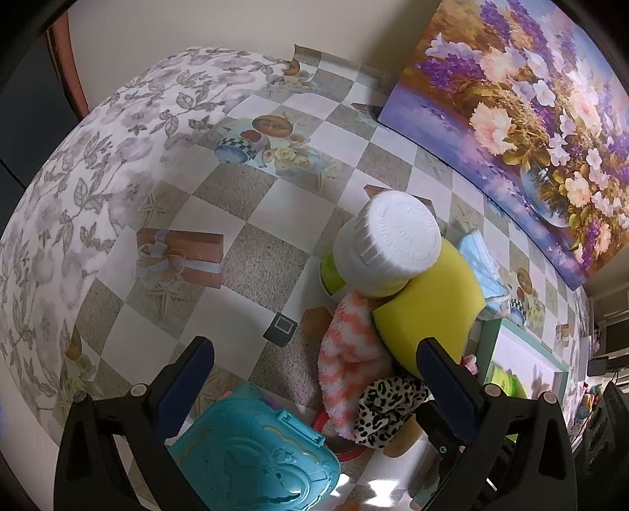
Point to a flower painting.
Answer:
[531,118]

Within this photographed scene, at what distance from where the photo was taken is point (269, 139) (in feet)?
0.817

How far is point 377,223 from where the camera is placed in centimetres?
11.8

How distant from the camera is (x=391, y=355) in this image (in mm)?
159

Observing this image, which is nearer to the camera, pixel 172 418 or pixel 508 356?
pixel 172 418

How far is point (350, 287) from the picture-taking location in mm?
154

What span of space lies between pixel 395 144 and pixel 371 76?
0.426 ft

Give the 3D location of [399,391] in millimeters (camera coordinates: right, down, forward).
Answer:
(58, 81, 140)

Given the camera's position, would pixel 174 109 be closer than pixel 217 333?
No

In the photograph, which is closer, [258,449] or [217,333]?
[258,449]

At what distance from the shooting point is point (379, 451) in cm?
17.1

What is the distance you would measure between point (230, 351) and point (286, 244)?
10.4cm

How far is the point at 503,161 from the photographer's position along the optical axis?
0.250 metres

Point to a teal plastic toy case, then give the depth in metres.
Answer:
(260, 452), 0.087 metres

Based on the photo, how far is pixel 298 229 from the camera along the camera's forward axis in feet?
0.723

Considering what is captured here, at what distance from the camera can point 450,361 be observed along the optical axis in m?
0.083

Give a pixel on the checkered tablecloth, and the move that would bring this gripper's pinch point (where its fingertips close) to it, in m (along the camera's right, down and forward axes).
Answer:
(275, 252), offset (-0.033, -0.050, 0.079)

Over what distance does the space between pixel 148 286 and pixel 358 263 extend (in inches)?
7.00

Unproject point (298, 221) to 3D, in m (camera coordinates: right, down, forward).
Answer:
(-0.014, -0.045, 0.223)

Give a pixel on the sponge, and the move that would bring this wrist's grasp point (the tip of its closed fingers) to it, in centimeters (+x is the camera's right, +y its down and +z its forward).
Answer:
[429,307], offset (7.3, -1.1, 0.8)

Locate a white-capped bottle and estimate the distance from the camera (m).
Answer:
[385, 244], 0.115 m

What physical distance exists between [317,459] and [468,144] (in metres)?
0.392
